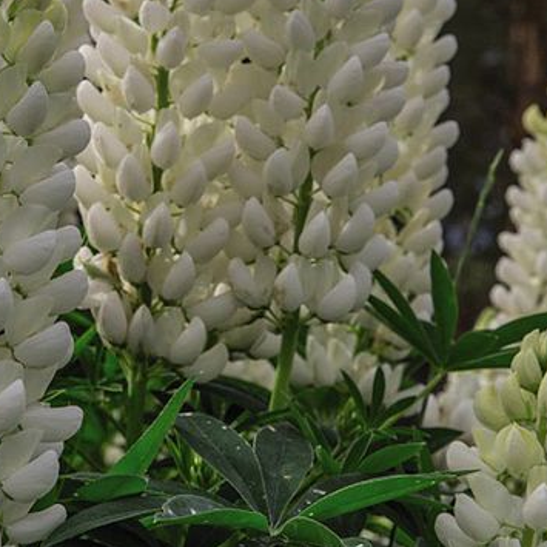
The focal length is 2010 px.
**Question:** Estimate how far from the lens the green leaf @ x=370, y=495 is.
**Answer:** approx. 27.2 inches

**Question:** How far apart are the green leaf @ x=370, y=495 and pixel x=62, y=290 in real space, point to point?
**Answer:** approx. 5.0 inches

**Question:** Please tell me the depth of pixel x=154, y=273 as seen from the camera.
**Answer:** approx. 32.3 inches

